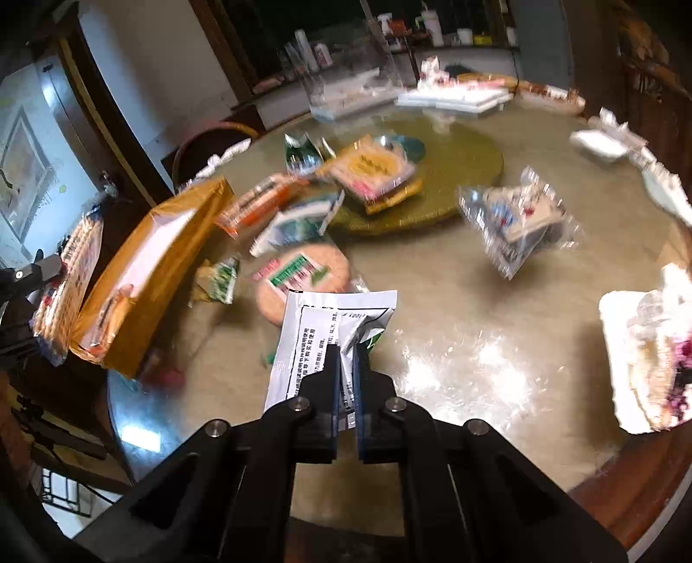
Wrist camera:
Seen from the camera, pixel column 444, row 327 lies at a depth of 0.185 m.
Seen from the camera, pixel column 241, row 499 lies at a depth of 0.040 m.
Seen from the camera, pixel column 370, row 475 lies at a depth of 0.135 m.
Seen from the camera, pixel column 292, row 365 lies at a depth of 0.123 m.
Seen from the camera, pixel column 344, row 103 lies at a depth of 0.531 m.
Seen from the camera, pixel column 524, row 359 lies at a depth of 0.148 m.
